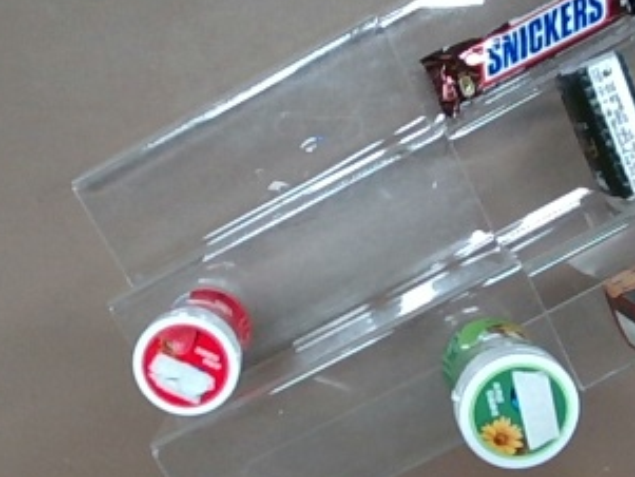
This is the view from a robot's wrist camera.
The point at (144, 412): less than 28 cm from camera?
(1) No
(2) Yes
1
How far from the camera would you say the point at (553, 102) is?
(1) 27.3 cm
(2) 56.3 cm
2
Which is the far one, the point at (475, 399) or the point at (564, 475)?
(1) the point at (564, 475)
(2) the point at (475, 399)
1
